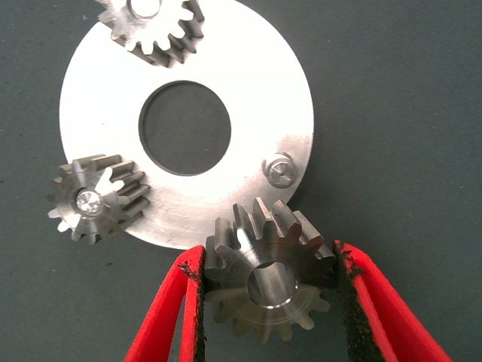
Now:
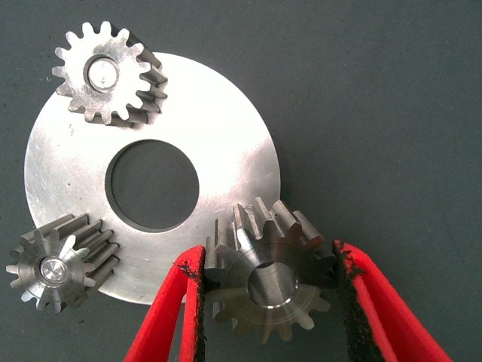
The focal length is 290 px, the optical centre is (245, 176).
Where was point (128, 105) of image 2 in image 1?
[170, 35]
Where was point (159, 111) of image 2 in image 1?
[194, 52]
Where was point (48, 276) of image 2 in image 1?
[83, 208]
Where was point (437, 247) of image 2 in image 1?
[469, 207]
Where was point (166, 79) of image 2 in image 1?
[203, 18]
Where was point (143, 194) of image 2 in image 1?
[174, 138]
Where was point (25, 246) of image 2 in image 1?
[64, 177]
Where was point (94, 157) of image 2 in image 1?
[128, 97]
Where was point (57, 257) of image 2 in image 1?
[93, 189]
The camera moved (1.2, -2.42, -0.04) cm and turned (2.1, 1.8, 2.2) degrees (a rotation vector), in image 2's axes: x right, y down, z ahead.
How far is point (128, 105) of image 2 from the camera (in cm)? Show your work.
Same point in image 1: (170, 35)
Lens distortion: small
Corrected for the turn = (170, 35) rotated by (-2.1, -1.8, -2.2) degrees = (156, 50)
Disparity in y = 50 - 105 = -55 px
Pixels from centre = 50 - 176 = -126 px
Depth = (focal length × move down - pixels from centre × move ahead) / disparity = (290 × (-2.42) - (-126) × (-0.04)) / (-55) = (-701.8 - 5.04) / (-55) = -706.84 / (-55) = 12.9 cm
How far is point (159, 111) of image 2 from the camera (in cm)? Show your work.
Same point in image 1: (194, 52)
Lens distortion: small
Corrected for the turn = (194, 52) rotated by (-2.1, -1.8, -2.2) degrees = (181, 66)
Disparity in y = 66 - 111 = -45 px
Pixels from centre = 66 - 176 = -110 px
Depth = (focal length × move down - pixels from centre × move ahead) / disparity = (290 × (-2.42) - (-110) × (-0.04)) / (-45) = (-701.8 - 4.4) / (-45) = -706.2 / (-45) = 15.7 cm
